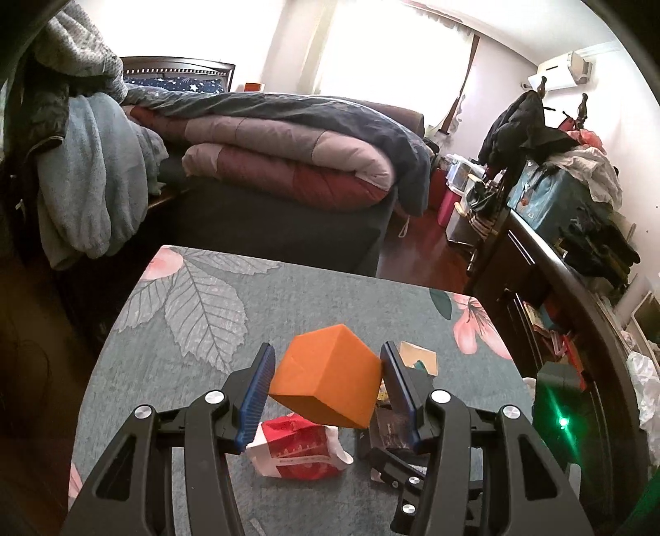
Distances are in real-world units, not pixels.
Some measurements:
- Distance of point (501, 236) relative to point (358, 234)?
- 112.2 centimeters
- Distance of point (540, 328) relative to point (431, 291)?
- 74.8 centimeters
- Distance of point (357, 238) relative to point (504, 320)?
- 84.1 centimeters
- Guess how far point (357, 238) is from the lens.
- 55.9 centimeters
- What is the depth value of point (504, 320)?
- 90.7 centimeters
